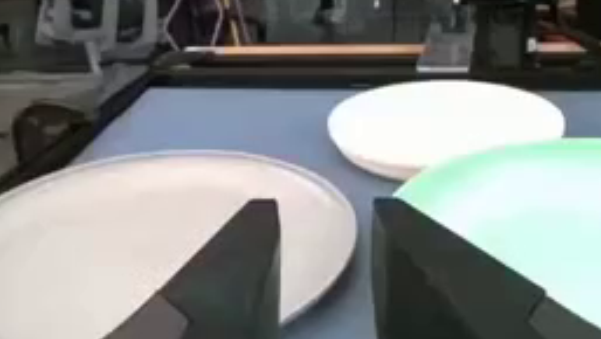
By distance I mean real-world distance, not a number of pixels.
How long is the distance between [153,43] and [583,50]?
2.447 metres

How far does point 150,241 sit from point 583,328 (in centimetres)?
42.8

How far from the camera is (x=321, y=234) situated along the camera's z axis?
1.546ft

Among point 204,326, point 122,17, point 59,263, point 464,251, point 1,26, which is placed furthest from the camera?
point 1,26

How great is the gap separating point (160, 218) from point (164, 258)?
5.6 centimetres

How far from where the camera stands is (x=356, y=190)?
0.556 metres

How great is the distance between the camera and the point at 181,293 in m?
0.075

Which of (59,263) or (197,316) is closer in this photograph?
(197,316)

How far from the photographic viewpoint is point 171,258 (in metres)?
0.460

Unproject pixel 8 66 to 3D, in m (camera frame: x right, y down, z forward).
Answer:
(-1.518, -0.531, 3.796)

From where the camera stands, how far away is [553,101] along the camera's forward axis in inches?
27.53

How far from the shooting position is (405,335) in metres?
0.089

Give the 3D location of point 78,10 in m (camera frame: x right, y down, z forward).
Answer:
(-0.917, -0.653, 3.016)

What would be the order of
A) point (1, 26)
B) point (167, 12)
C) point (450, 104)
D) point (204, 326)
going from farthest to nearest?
point (1, 26) > point (167, 12) > point (450, 104) > point (204, 326)

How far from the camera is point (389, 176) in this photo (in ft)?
1.861

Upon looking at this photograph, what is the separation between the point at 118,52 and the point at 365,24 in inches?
47.51

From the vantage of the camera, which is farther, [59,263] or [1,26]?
[1,26]

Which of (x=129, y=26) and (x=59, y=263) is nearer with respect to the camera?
(x=59, y=263)

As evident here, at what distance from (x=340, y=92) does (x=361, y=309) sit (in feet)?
1.238

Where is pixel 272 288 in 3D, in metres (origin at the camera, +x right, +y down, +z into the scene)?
(-0.003, 0.013, 0.083)

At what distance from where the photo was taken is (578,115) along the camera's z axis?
65.9 cm

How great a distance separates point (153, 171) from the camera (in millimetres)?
564

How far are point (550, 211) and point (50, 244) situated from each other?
0.314 metres
